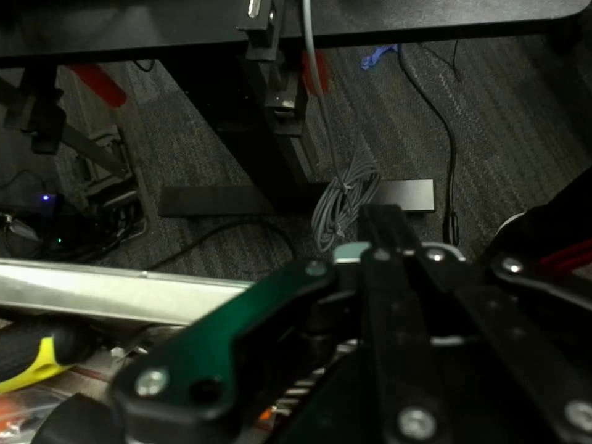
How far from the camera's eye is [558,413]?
0.064 meters

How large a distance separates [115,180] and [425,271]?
1231mm

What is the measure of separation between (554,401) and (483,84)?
121.6cm

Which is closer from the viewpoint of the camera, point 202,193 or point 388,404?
point 388,404

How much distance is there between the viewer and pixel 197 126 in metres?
1.243

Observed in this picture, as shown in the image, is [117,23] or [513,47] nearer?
[117,23]

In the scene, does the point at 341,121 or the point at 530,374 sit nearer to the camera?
the point at 530,374

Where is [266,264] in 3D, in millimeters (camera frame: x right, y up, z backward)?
(-70, -103, -1095)

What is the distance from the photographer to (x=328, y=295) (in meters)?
0.107

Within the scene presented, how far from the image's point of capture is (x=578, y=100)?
42.28 inches

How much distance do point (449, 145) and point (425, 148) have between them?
2.28 inches

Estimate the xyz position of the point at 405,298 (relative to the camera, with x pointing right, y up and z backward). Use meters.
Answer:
(0.023, -0.016, -0.093)

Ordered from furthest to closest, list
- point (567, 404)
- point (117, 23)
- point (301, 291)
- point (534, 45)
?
1. point (534, 45)
2. point (117, 23)
3. point (301, 291)
4. point (567, 404)

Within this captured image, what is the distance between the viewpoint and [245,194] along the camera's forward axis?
1132 millimetres

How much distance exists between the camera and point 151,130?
1.271 meters

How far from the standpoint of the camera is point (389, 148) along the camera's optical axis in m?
1.136

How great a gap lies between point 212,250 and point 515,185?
2.465ft

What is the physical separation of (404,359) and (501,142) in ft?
3.735

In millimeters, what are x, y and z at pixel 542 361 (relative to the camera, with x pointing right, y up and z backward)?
(42, -24, -75)

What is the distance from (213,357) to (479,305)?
2.12 inches

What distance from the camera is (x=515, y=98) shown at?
43.50 inches

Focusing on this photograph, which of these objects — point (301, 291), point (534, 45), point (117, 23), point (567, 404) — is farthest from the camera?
point (534, 45)

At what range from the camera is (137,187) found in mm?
1225
